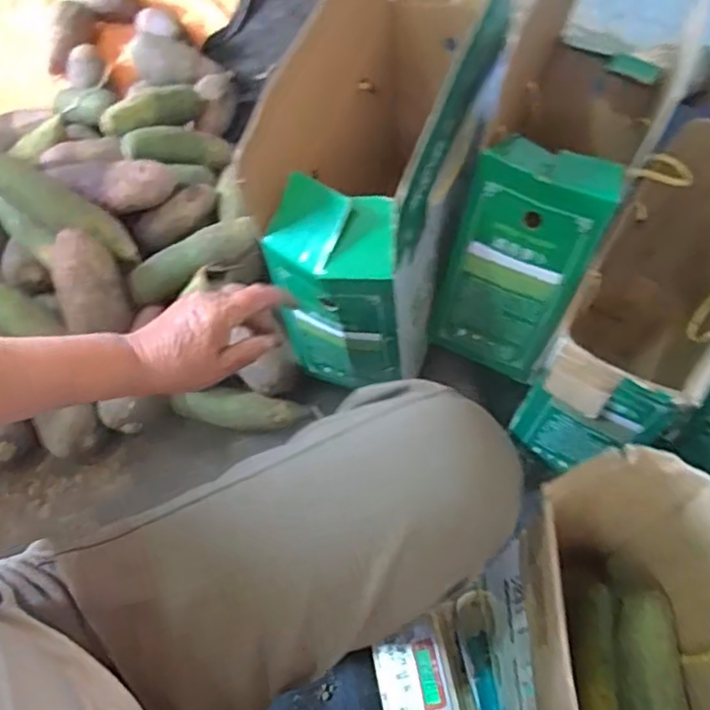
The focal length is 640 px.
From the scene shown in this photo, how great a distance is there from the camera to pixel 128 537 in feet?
1.274

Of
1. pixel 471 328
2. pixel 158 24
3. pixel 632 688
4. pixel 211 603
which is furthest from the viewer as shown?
pixel 158 24

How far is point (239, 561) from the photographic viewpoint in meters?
0.370

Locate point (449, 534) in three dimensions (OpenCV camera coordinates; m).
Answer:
(0.056, 0.107, 0.366)

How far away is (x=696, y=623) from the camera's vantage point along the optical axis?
0.471 metres

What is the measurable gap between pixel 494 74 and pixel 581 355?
280mm

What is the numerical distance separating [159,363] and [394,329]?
257mm

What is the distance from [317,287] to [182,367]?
6.96 inches

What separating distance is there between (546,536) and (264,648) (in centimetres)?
20.3

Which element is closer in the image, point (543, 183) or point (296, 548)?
point (296, 548)

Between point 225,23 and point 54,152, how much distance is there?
1.630ft

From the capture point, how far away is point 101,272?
796 millimetres

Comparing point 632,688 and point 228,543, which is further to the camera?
point 632,688

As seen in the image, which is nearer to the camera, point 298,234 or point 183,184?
point 298,234

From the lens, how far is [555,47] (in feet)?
2.658

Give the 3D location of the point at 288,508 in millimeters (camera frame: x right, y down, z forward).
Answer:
(-40, 93, 377)

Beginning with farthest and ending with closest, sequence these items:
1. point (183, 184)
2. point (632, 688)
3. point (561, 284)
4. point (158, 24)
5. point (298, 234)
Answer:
point (158, 24)
point (183, 184)
point (561, 284)
point (298, 234)
point (632, 688)

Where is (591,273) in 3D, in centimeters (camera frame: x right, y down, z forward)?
(23.7, -7.7, 65.1)

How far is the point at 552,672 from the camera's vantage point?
0.390 meters

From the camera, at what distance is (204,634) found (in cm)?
35.7

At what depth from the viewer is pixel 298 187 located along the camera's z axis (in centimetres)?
58.5

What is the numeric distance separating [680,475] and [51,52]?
1.219 m

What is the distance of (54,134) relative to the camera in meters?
0.993
